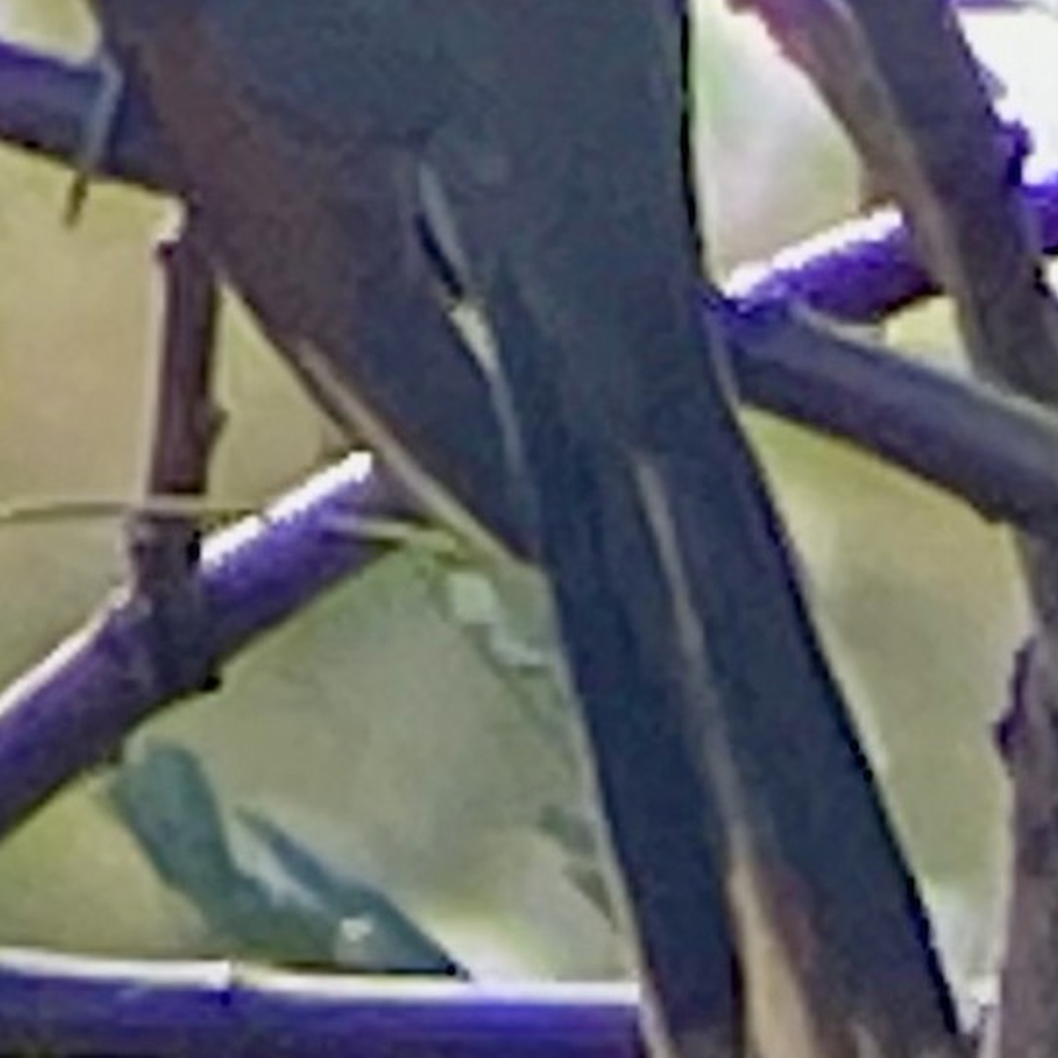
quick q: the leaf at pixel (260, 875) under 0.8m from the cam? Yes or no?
no
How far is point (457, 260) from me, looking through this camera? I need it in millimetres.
The camera is 1360mm from point (457, 260).
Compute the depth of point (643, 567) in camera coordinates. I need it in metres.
The depth is 1.283m.
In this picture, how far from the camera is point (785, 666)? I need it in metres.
Estimated at 1.265m.
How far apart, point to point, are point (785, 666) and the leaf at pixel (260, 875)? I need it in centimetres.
Around 13.6cm, point to point.
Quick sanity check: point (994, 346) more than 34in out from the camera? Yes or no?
yes
